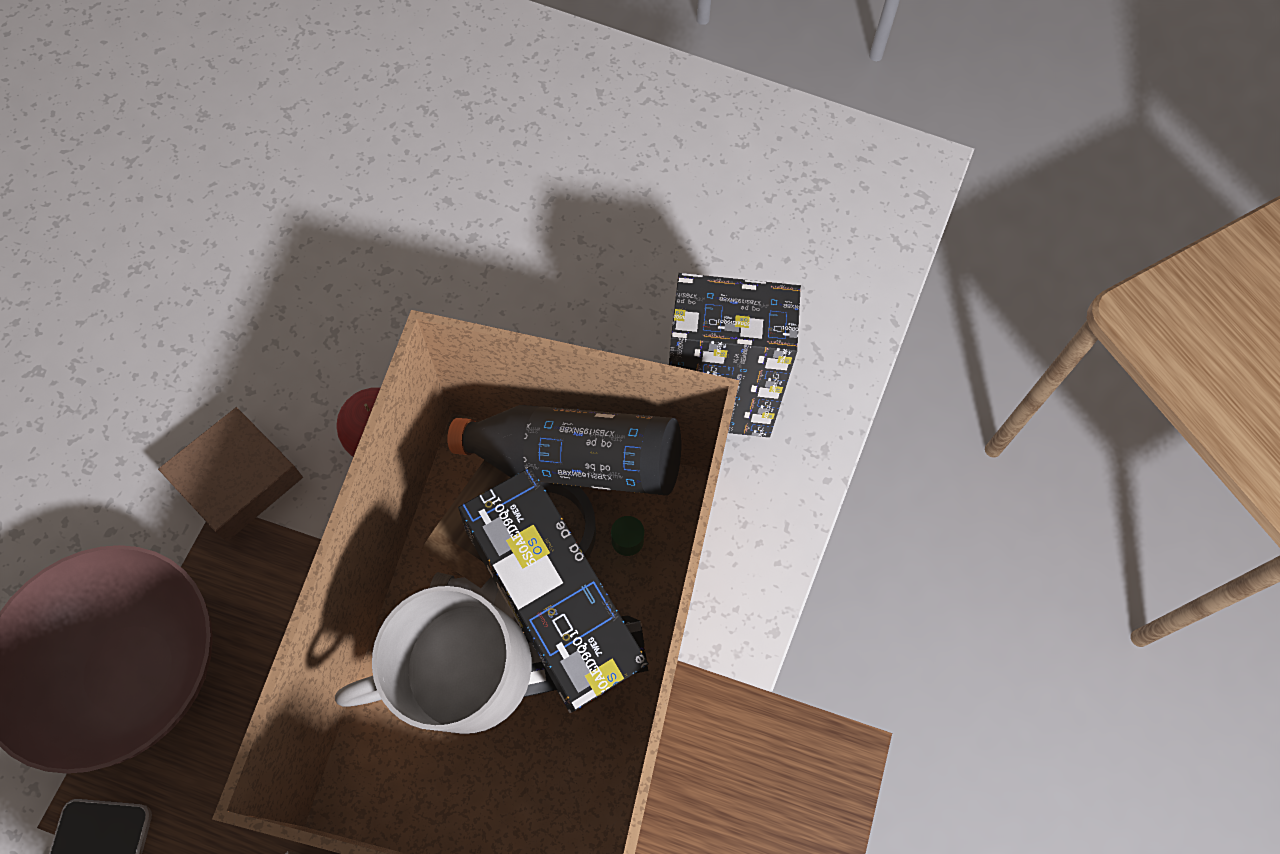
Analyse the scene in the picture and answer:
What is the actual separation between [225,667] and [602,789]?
32.8 cm

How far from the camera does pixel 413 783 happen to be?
2.593 ft

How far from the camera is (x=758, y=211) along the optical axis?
1033 mm

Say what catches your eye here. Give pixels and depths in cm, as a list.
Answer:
- box (231,474): 87.1 cm
- cap (627,535): 85.4 cm

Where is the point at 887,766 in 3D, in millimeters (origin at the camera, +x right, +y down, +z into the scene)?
(377, 518, 1529)

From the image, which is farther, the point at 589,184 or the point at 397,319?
the point at 589,184

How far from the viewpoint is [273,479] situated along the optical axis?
0.869m

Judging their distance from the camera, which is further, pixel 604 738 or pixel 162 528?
pixel 162 528

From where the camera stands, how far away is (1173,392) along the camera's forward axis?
128.7 centimetres

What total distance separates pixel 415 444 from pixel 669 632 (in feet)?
0.872

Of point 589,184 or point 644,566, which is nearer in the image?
point 644,566

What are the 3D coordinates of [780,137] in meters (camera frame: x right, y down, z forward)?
(0.151, -0.310, 1.074)

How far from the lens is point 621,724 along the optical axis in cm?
81.1

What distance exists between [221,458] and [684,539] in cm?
41.1

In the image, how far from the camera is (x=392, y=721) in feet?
2.658

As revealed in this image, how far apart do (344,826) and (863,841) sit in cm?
40.3

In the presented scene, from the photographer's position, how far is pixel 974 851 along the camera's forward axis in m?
1.480

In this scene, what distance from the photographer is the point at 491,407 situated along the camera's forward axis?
2.936 feet
